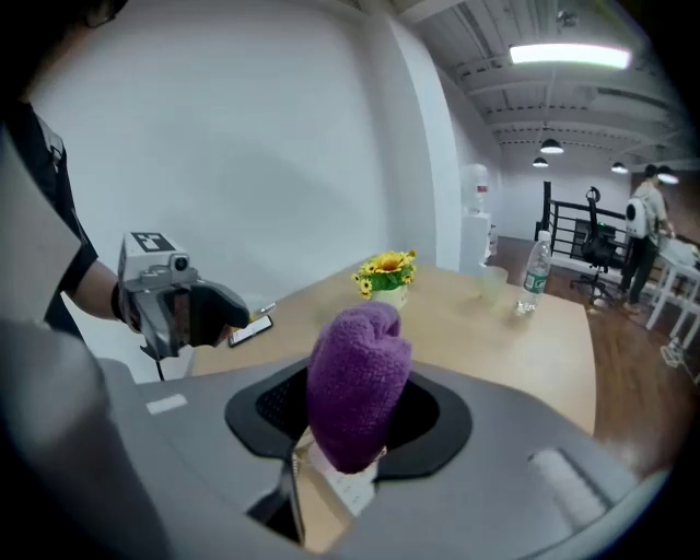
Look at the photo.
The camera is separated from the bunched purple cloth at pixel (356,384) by 59 millimetres.
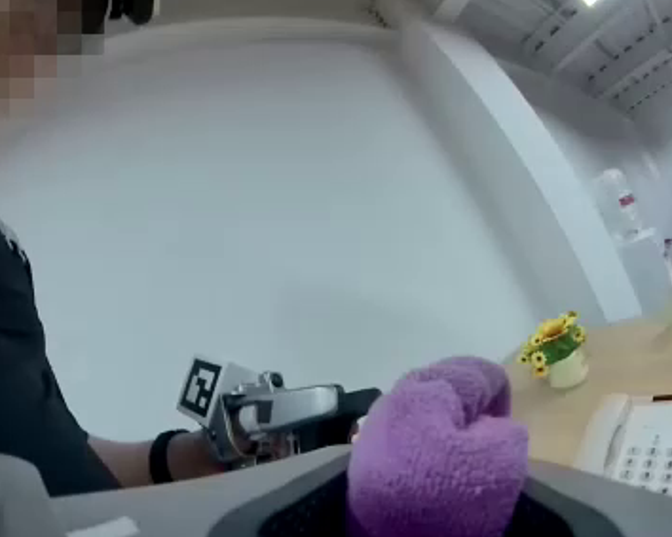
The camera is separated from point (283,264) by 954 millimetres.
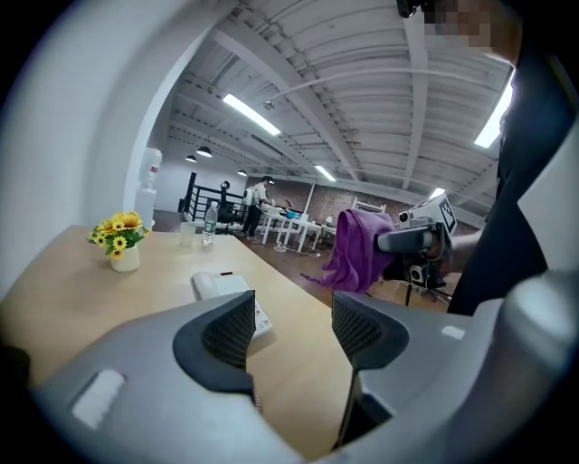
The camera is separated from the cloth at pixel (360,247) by 163 millimetres.
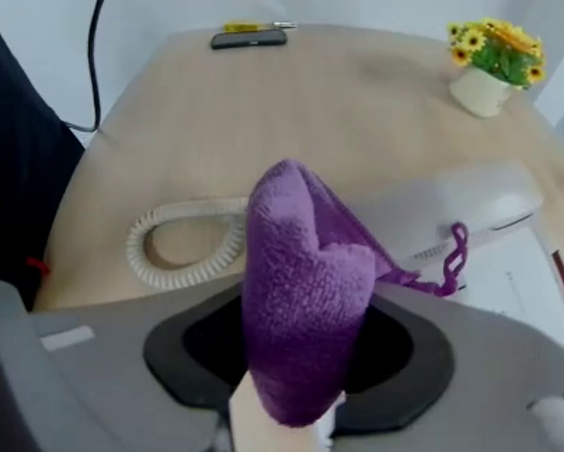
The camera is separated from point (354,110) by 254 millimetres.
